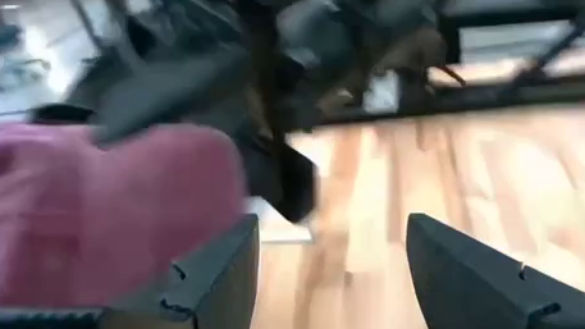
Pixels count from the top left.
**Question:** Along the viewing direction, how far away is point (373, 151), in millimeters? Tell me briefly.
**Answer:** The depth of point (373, 151) is 654 mm.

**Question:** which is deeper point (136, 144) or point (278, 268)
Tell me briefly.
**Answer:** Of point (136, 144) and point (278, 268), the more remote from the camera is point (278, 268).

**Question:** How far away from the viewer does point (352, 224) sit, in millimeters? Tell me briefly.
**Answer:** Relative to the camera, point (352, 224) sits at a depth of 537 mm.

